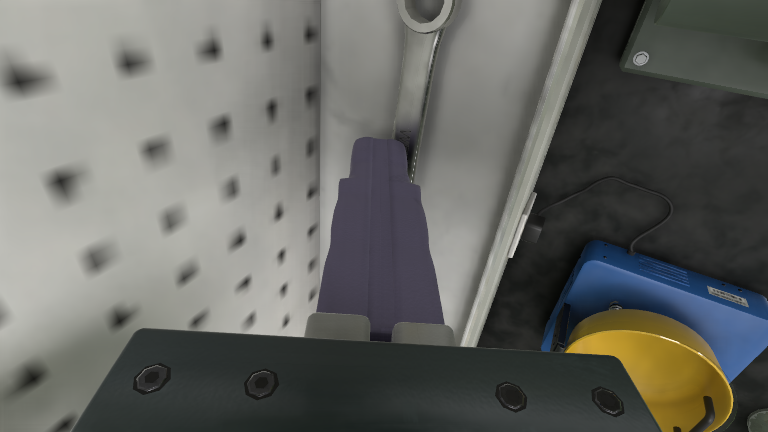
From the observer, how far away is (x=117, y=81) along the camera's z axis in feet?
0.330

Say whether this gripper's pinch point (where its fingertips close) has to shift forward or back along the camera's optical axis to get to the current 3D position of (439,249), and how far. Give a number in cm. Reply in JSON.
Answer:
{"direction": "forward", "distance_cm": 2.2}

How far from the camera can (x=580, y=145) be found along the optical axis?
62.6cm

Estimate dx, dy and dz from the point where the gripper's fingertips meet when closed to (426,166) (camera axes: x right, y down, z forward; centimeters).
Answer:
(2.1, 0.4, 0.4)

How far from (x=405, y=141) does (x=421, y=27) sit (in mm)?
44

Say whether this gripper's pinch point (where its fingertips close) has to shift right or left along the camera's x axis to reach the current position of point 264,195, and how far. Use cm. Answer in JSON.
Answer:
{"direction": "left", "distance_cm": 5.0}

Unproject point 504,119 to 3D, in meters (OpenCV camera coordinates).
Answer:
(0.045, -0.036, 0.145)

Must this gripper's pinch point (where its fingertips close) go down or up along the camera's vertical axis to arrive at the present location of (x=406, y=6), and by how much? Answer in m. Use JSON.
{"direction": "up", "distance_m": 0.048}

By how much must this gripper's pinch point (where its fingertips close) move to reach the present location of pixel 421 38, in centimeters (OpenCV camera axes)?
(1.6, -3.8, -2.7)

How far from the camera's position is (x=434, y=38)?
0.137 metres

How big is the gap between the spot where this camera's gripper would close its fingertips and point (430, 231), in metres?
0.046

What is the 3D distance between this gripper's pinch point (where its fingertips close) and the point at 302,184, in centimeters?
4.8

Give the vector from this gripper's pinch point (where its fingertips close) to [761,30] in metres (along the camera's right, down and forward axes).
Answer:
(0.337, -0.139, 0.175)

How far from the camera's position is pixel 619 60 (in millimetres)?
550

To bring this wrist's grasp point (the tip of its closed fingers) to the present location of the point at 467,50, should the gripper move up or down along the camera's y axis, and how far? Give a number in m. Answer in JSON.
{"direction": "up", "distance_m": 0.034}

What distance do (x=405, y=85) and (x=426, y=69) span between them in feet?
0.035

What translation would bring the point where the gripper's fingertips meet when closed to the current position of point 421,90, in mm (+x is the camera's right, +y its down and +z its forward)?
(17, -23, -18)

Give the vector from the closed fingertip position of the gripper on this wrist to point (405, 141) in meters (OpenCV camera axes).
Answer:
(0.012, -0.006, -0.004)

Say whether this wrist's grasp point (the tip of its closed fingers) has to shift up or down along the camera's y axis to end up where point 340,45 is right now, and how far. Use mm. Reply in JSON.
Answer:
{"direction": "up", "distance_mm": 46}
